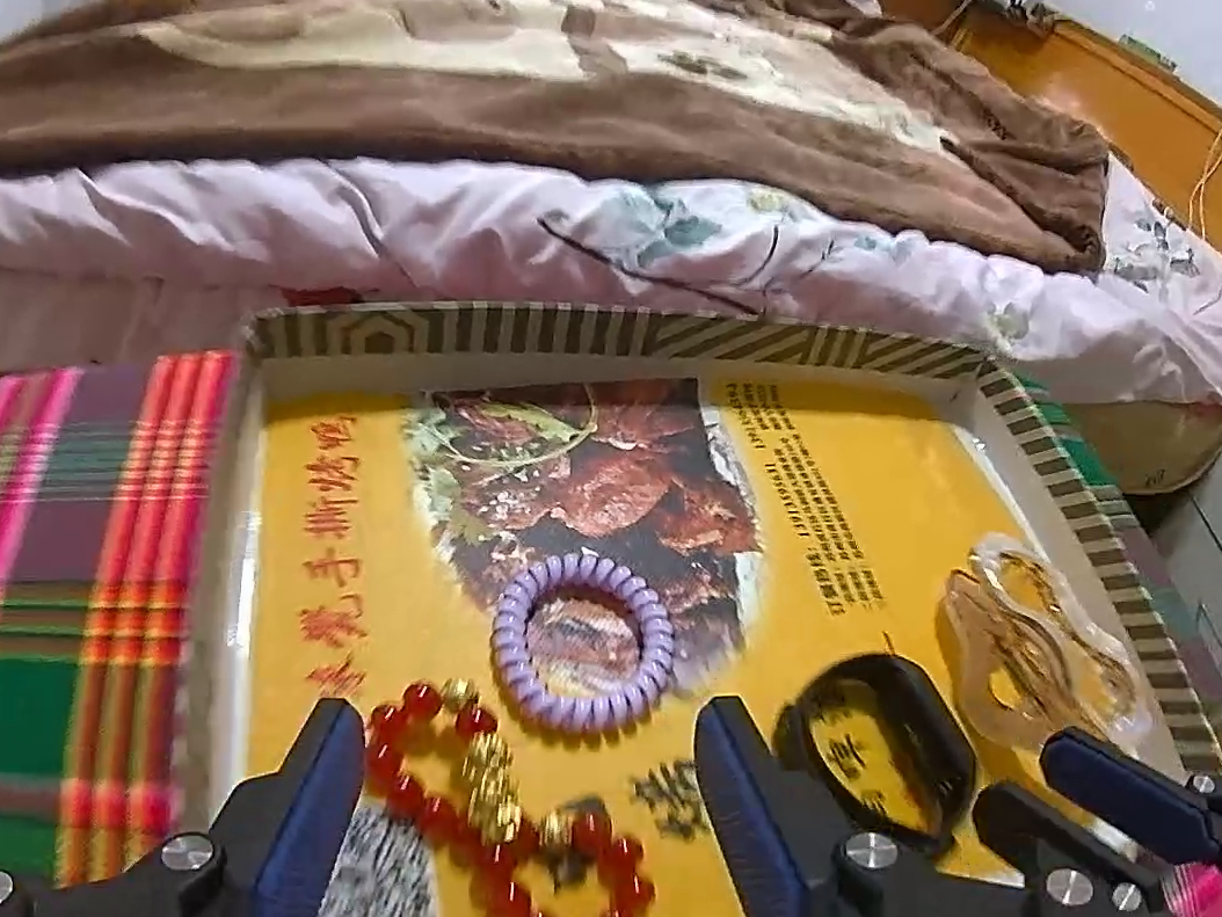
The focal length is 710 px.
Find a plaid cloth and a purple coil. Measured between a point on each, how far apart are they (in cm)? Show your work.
Plaid cloth: pixel (5, 678), depth ≈ 16.6 cm
Purple coil: pixel (565, 574), depth ≈ 20.7 cm
Offset in the image plane ≈ 17.0 cm
Depth offset = 20.7 − 16.6 = 4.1 cm
Distance = √(offset in the image plane² + depth offset²) = √(17.0² + 4.1²) = 17.5 cm
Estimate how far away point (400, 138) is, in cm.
49.9
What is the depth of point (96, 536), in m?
0.20
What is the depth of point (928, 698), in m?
0.18
